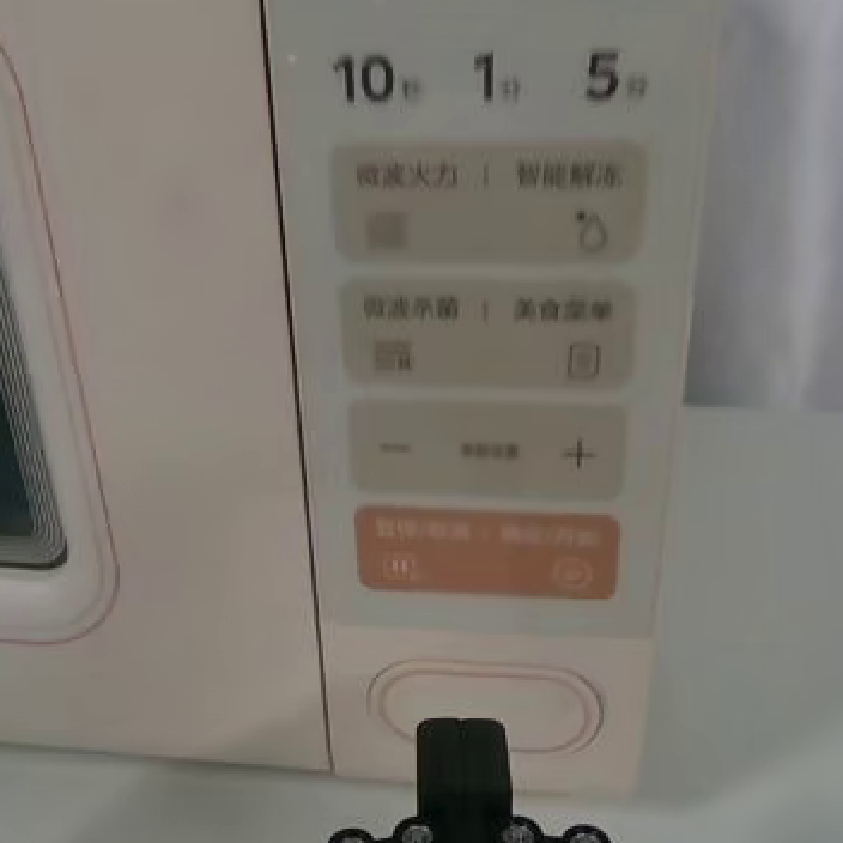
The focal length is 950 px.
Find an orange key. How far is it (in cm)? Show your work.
Position in the image: (487, 552)
Endpoints: (356, 548), (617, 558)
Size in pixels = √((617 − 356)² + (558 − 548)²) = 261 px
Actual size ≈ 5.8 cm
Distance from the camera = focal length × actual size / size in pixels = 950 × 5.8 / 261 = 21.1 cm
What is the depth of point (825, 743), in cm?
27.5
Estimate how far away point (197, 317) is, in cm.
19.5
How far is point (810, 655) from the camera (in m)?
0.308
